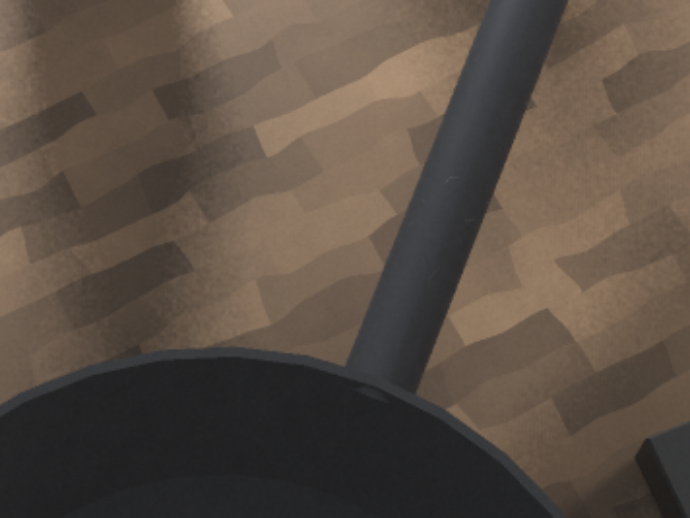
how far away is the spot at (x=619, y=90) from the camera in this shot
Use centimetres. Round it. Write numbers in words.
Sixty-six centimetres
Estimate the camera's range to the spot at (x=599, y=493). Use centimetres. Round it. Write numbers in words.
Sixty-one centimetres
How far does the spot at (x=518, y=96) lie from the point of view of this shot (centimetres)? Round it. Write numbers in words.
Fifty-nine centimetres
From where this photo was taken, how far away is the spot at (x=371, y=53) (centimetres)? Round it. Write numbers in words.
Sixty-six centimetres
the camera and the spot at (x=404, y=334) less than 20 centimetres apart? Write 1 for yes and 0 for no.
0
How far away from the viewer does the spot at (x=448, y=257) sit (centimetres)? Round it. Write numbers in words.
Fifty-eight centimetres
